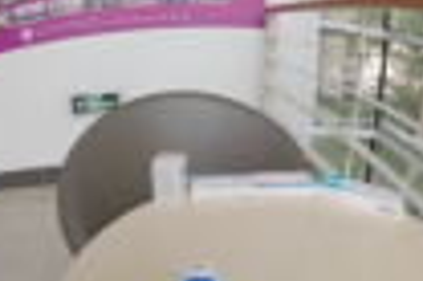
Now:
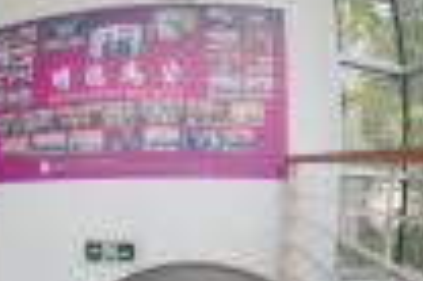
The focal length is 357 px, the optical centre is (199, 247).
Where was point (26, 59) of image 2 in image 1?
out of view
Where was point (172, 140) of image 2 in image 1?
out of view
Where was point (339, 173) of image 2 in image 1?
[318, 23]
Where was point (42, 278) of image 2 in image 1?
[30, 139]
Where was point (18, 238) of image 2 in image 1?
[3, 105]
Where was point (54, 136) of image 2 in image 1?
[34, 4]
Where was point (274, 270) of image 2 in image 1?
[256, 113]
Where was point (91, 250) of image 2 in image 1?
[76, 104]
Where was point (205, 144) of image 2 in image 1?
out of view
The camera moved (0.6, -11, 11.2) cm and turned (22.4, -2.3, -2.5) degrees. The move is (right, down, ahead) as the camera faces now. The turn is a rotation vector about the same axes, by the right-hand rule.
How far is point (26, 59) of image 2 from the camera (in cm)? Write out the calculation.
In image 1: out of view, so can't triangulate
Estimated depth ≈ 197.5 cm
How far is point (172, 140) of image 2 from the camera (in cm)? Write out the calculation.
In image 1: out of view, so can't triangulate
Estimated depth ≈ 215.8 cm
